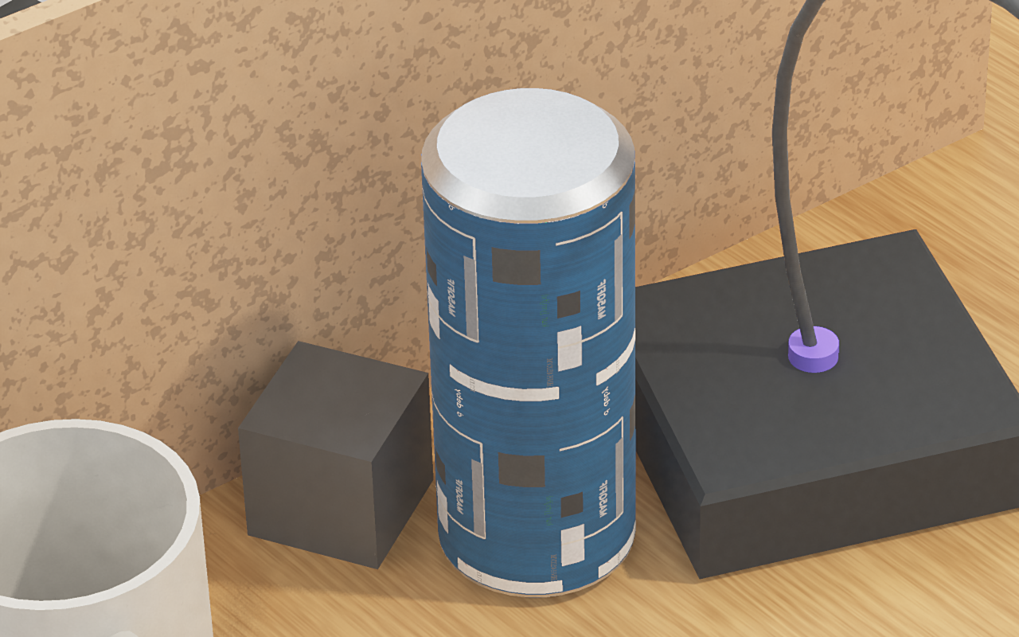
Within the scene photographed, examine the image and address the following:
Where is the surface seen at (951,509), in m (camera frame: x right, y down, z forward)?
(0.119, 0.051, 1.027)

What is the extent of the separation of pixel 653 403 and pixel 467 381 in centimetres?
7.9

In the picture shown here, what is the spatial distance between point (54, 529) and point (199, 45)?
0.13 meters

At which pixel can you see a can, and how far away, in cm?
(532, 339), 95.3 cm

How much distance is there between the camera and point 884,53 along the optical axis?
112.3cm

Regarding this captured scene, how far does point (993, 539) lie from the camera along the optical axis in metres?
1.03

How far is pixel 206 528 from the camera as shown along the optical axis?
103.8cm

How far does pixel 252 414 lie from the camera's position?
1015mm

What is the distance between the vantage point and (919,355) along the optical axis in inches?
40.99

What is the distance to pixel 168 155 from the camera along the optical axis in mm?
975

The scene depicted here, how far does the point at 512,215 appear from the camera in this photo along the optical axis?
0.93 m

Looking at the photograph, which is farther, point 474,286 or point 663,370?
point 663,370

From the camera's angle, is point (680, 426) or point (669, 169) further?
point (669, 169)

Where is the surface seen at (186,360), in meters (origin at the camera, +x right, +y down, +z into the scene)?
(-0.086, 0.011, 1.018)

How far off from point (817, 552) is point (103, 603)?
0.726ft

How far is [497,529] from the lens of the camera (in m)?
1.00

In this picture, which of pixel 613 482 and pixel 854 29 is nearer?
pixel 613 482

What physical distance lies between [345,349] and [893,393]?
5.94 inches
